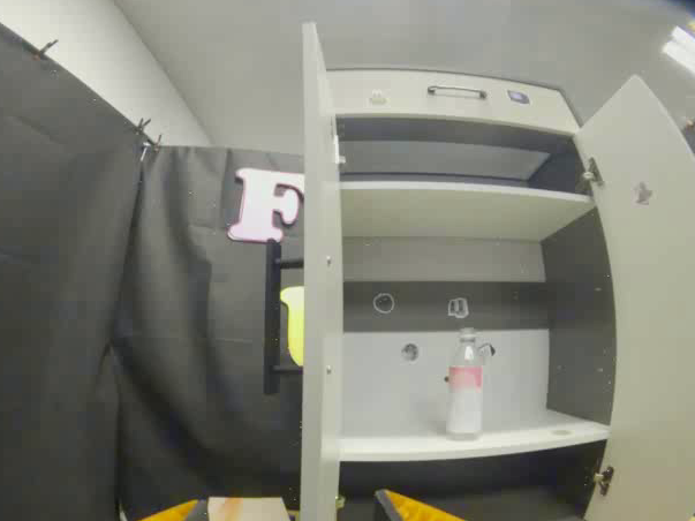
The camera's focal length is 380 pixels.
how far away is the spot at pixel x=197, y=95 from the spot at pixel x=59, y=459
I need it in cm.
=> 309.5
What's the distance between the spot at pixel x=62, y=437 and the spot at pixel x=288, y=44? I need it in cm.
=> 283.7
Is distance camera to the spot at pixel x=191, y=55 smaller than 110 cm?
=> No
